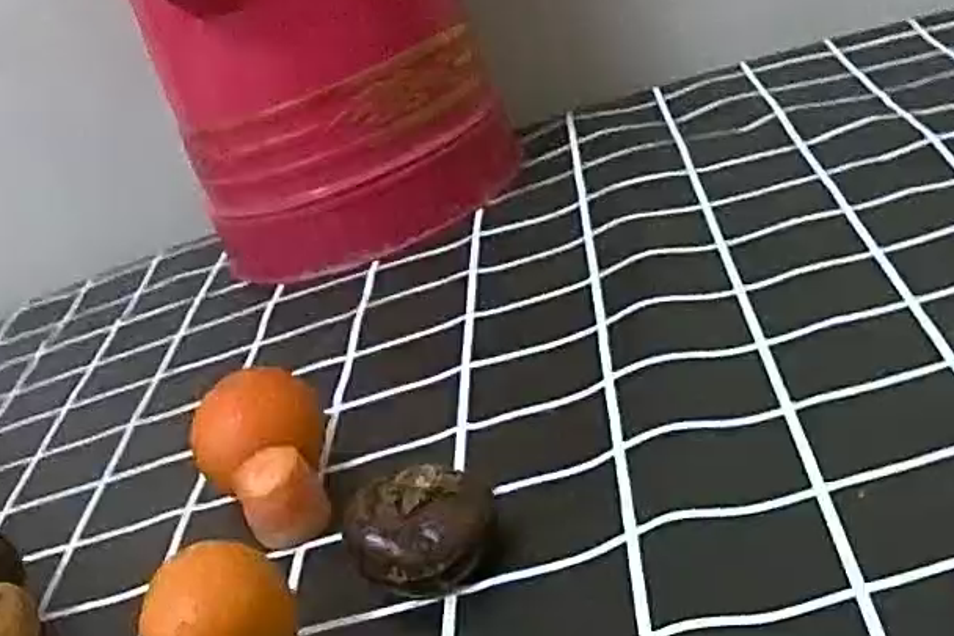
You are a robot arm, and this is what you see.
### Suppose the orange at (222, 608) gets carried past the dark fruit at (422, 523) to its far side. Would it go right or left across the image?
Right

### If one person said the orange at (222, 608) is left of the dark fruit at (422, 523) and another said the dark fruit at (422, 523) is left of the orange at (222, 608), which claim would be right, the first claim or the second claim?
The first claim

